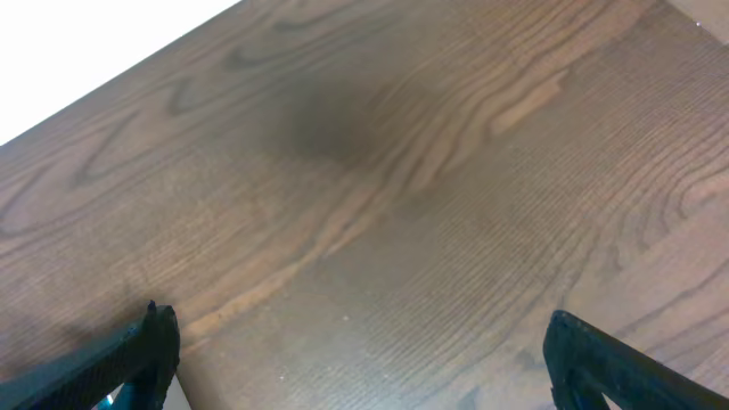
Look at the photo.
Question: What's the camera's distance to the spot at pixel x=587, y=98? In centimeters, please. Round it.
Answer: Roughly 41 cm

Question: Say the depth of the spot at pixel x=504, y=87. In centimeters, please. Round it.
Answer: Roughly 42 cm

Question: distance from camera to the spot at pixel x=696, y=63? In centimeters, please. Round it.
Answer: Roughly 41 cm

Question: Say the depth of the spot at pixel x=701, y=222. In centimeters, please. Round it.
Answer: Roughly 36 cm

